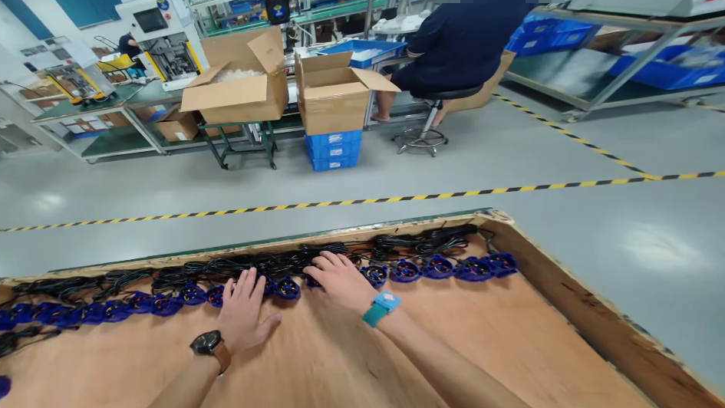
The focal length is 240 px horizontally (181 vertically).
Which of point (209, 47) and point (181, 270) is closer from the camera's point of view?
point (181, 270)

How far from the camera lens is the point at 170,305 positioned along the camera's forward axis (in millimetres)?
416

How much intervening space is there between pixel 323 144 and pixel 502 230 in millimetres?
1319

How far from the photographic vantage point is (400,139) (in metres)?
2.359

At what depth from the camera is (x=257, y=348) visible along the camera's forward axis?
1.421 ft

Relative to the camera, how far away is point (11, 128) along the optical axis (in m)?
1.530

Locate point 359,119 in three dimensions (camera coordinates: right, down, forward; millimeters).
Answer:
(-14, -695, 1597)

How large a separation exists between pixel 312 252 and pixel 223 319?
0.802 feet

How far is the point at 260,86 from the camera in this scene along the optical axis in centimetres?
117.0

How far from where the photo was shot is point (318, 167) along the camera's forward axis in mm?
2003

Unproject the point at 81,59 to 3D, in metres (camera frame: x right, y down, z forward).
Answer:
(-2.069, -1.525, 1.140)

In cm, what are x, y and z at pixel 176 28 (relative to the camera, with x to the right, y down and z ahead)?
(-121.8, -166.4, 127.1)

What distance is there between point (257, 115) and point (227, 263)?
1.362 m

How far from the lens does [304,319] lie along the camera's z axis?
491mm

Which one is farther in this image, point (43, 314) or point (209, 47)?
point (209, 47)

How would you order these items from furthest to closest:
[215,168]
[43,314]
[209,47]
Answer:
1. [215,168]
2. [209,47]
3. [43,314]

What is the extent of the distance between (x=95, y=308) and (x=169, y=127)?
225.8cm

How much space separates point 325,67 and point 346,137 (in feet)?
2.089

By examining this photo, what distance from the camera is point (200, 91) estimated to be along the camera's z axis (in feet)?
3.760

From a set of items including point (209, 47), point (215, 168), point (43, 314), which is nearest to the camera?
point (43, 314)

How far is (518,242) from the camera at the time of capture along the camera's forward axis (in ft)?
2.117

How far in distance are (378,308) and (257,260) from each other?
0.879ft

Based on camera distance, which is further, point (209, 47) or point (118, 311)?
point (209, 47)
